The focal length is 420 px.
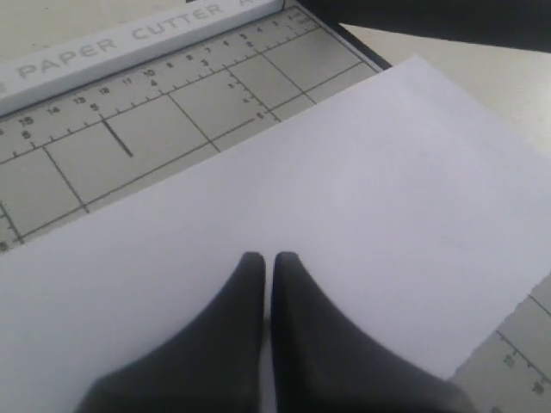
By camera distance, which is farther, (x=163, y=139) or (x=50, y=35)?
(x=50, y=35)

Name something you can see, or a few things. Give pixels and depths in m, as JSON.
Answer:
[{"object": "paper", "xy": [343, 189], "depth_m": 0.156}]

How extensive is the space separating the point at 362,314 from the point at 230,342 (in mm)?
70

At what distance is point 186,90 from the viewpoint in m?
0.180

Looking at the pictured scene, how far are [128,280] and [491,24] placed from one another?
0.158 meters

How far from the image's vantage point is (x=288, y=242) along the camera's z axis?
140 millimetres

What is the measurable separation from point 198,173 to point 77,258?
0.048 meters

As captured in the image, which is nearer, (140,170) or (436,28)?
(140,170)

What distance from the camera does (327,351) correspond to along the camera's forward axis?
0.222 ft

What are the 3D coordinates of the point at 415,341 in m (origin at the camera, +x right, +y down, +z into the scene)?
(0.042, 0.046, 0.127)

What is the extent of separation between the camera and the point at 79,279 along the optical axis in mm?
124

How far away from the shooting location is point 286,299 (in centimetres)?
8.9

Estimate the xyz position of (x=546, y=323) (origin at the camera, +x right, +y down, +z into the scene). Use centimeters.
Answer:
(8.7, 4.3, 13.7)

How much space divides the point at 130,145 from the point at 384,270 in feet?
0.334

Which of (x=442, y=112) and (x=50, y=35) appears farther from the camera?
(x=50, y=35)

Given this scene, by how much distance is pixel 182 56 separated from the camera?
0.192m

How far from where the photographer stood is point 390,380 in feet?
0.189

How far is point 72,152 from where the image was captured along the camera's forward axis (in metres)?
0.154
